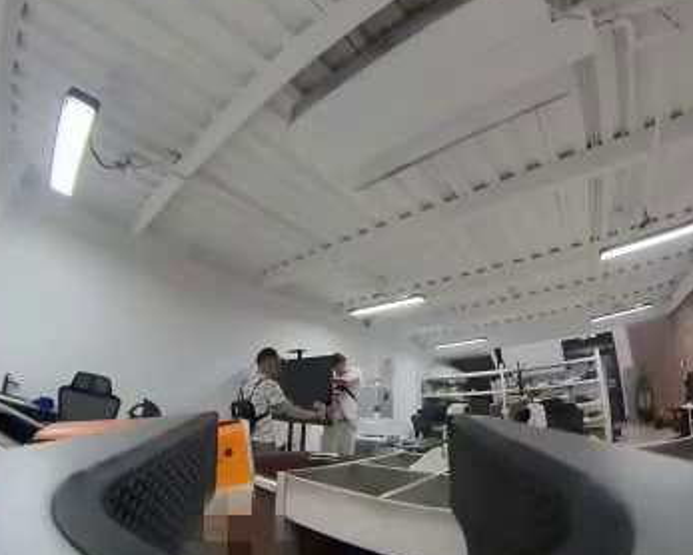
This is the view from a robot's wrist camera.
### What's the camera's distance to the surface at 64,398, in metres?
~1.750 metres

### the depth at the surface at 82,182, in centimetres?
~226.3 centimetres

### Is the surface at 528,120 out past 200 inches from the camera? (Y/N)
N

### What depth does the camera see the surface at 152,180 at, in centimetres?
~233.6 centimetres

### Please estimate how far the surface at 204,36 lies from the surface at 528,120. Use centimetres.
~209.2 centimetres

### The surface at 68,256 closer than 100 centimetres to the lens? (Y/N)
N

